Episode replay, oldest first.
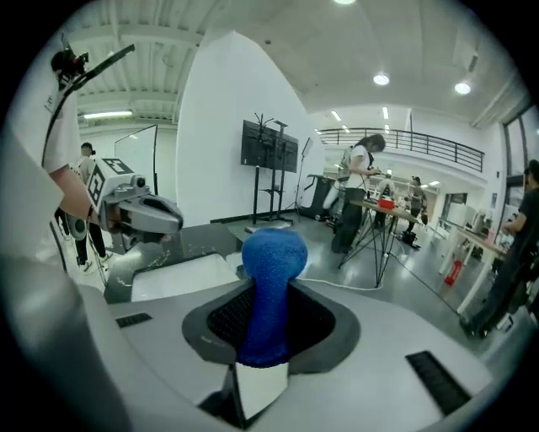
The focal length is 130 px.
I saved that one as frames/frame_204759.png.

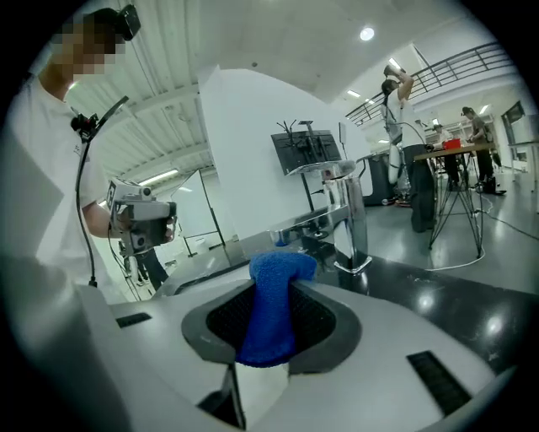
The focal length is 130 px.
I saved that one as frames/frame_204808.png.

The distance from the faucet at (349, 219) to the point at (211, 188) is 4.33 m.
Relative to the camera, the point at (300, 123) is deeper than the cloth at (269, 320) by 1.63 m.
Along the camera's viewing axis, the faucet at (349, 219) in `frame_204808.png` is 0.16 m out.
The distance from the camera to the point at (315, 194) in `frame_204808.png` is 2.19 m.
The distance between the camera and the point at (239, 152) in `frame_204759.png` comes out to 1.81 m.
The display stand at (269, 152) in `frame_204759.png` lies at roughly 1.92 m from the camera.
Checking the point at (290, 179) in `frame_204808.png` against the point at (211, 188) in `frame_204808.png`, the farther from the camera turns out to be the point at (211, 188) in `frame_204808.png`.
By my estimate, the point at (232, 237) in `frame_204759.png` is 0.56 m from the camera.
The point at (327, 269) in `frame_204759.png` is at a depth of 1.25 m.
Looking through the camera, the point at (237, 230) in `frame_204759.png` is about 1.97 m away.
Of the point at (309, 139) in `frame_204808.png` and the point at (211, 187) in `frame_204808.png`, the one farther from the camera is the point at (211, 187) in `frame_204808.png`.
